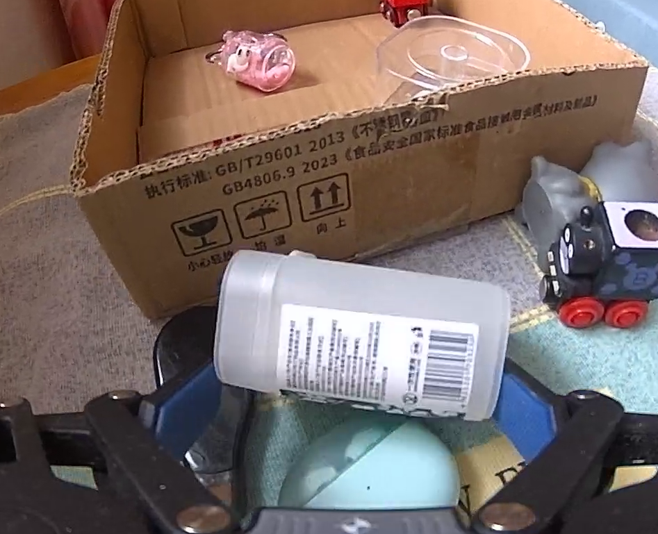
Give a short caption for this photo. Gripper holding a labelled container near a box
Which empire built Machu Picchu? Machu Picchu was built by the Inca Empire.
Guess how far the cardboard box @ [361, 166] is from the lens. Close to 0.192 m.
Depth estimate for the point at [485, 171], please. Around 0.214 m.
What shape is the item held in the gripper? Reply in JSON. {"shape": "cylinder"}
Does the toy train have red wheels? Yes, the toy train's wheels are red.
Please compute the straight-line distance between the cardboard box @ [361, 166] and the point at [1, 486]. The distance is about 0.161 m.
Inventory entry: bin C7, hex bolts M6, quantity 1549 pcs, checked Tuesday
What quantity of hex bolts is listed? 1549 pcs
